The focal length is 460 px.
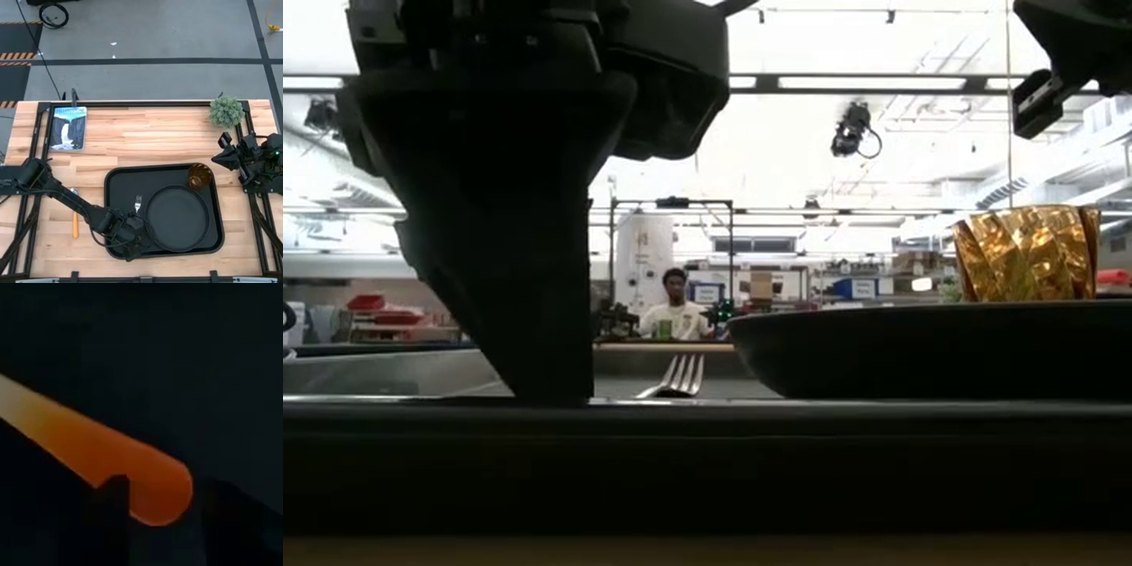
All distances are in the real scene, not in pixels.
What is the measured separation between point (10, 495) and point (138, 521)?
32mm

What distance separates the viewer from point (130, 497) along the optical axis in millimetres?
102

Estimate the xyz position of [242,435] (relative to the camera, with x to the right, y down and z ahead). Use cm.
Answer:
(2.6, 0.3, 12.2)

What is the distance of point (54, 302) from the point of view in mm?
105

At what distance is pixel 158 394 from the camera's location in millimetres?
114

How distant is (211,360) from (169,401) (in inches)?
0.60

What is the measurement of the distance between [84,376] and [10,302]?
23 mm

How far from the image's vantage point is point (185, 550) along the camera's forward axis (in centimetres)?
12.1

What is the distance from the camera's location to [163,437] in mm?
116

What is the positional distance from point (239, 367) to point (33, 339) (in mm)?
53

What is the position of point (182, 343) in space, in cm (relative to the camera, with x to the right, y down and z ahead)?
(1.0, -2.0, 11.5)

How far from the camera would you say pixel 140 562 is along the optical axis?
0.117 m

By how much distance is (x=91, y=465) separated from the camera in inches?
4.28

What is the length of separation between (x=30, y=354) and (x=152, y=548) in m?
0.057

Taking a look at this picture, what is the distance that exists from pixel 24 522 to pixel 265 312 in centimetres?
8.1

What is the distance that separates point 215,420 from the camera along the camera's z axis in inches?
4.70

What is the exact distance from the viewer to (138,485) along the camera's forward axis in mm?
112

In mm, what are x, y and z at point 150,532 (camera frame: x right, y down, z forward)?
(2, 27, 117)
